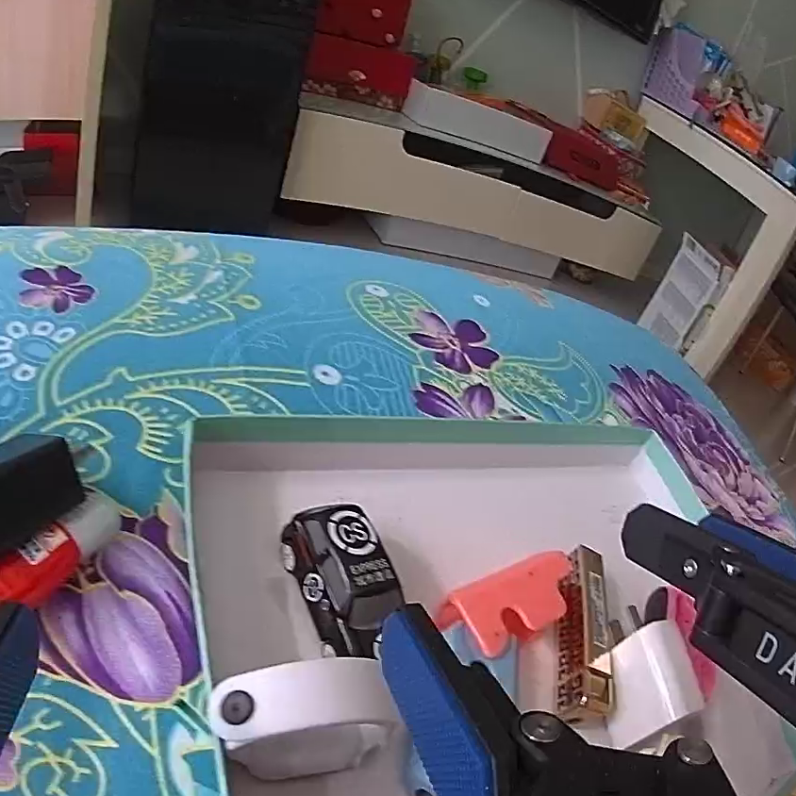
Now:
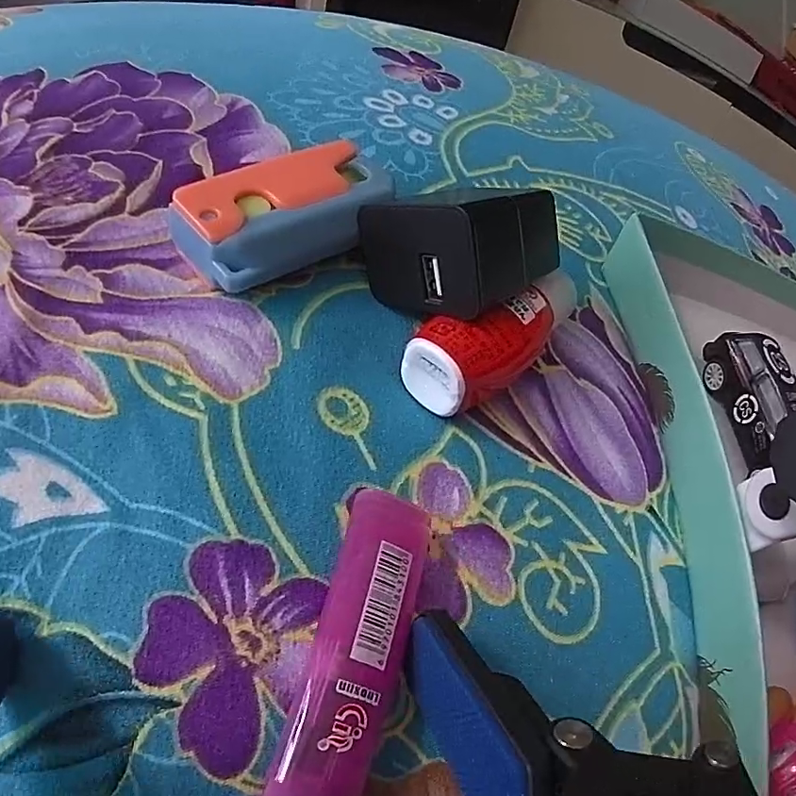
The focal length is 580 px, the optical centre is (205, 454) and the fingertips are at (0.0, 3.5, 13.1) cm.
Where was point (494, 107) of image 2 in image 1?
[119, 314]
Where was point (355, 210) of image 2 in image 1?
out of view
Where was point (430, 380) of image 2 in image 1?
out of view
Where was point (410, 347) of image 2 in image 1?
out of view
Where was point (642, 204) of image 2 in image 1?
[265, 378]
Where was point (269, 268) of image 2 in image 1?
out of view
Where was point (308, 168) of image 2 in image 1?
out of view
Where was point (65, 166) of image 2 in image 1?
out of view
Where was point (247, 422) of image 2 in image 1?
out of view
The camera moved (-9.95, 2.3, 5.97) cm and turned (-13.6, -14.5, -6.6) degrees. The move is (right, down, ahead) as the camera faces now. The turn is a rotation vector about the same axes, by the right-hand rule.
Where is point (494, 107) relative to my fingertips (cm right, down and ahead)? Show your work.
Match in image 1: (119, 314)
Lens distortion: too large to triangulate
Estimated depth ≈ 22.0 cm
Right of the camera ≈ 14.1 cm
Down from the camera ≈ -16.9 cm
From the fingertips = (right, down, depth) - fingertips = (14.1, -16.9, 22.0) - (0.0, 3.5, 13.1) = (14.1, -20.4, 8.9) cm
Between the fingers? no
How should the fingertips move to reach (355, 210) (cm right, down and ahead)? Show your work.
Match in image 1: out of view, so can't triangulate
Estimated depth ≈ 15.8 cm
Right of the camera ≈ 4.5 cm
Down from the camera ≈ -7.3 cm
From the fingertips = (right, down, depth) - fingertips = (4.5, -7.3, 15.8) - (0.0, 3.5, 13.1) = (4.5, -10.8, 2.7) cm
Between the fingers? no
